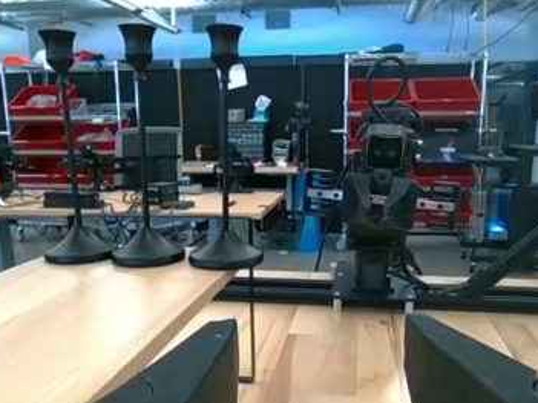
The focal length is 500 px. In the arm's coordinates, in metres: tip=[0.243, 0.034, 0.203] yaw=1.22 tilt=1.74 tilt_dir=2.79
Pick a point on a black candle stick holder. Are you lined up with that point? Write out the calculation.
Black candle stick holder: at (226, 253)
Spot straight below the gripper: below the picture
Gap right in the picture: about -0.057 m
Gap up in the picture: about 0.321 m
Picture right, in the arm's axes = (cos(yaw), sin(yaw)) = (cos(1.22), sin(1.22)) = (0.344, 0.939)
Picture up, in the arm's axes = (-sin(yaw), cos(yaw)) = (-0.939, 0.344)
Move = gap right * picture right + gap up * picture up = -0.057 * (0.344, 0.939) + 0.321 * (-0.939, 0.344) = (-0.321, 0.057) m
Target = tip + move = (0.243, 0.034) + (-0.321, 0.057) = (-0.078, 0.091) m
Length of the move = sqrt((-0.321)^2 + 0.057^2) = 0.326 m
Lined up (within 0.02 m)? 0.326 >= 0.02, so no
